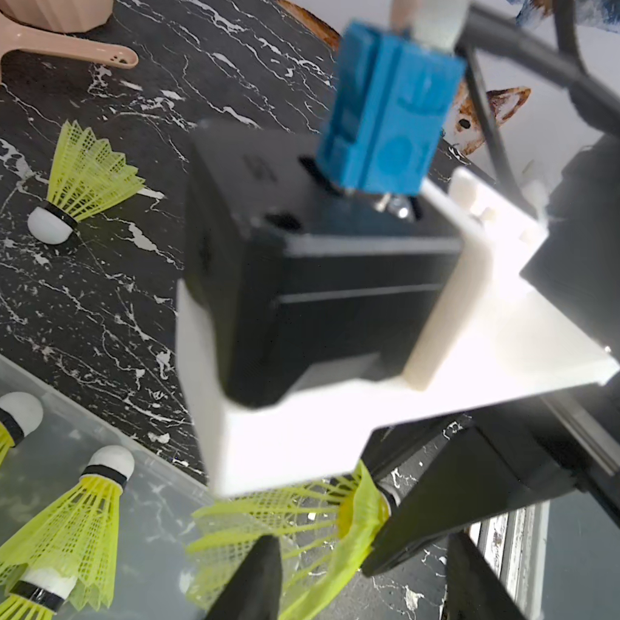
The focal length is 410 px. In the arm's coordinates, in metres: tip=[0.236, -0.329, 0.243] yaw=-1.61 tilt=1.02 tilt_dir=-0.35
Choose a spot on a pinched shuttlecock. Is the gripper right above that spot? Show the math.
Pinched shuttlecock: at (93, 180)
Spot straight below the gripper: (216, 553)
Offset right in the image ≈ -0.129 m
Offset up in the image ≈ 0.223 m
Image right, in the arm's axes = (cos(yaw), sin(yaw)) = (cos(-1.61), sin(-1.61)) = (-0.039, -0.999)
Image up, in the arm's axes = (-sin(yaw), cos(yaw)) = (0.999, -0.039)
Move = offset right × image right + offset up × image up = -0.129 × (-0.039, -0.999) + 0.223 × (0.999, -0.039) = (0.228, 0.120) m
Target = tip + move = (0.236, -0.329) + (0.228, 0.120) = (0.464, -0.209) m
Distance to move = √(0.228² + 0.120²) = 0.258 m
Lined up (within 0.02 m)? 0.258 ≥ 0.02, so no
